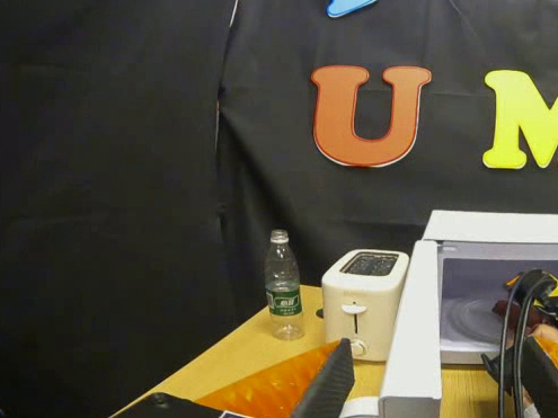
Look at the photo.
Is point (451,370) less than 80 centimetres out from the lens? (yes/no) yes
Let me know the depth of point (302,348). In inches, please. 23.0 inches
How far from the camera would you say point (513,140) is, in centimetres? 71.8 centimetres
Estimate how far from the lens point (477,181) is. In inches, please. 30.0 inches
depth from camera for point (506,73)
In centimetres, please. 70.9 centimetres
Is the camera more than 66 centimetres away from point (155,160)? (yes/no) yes
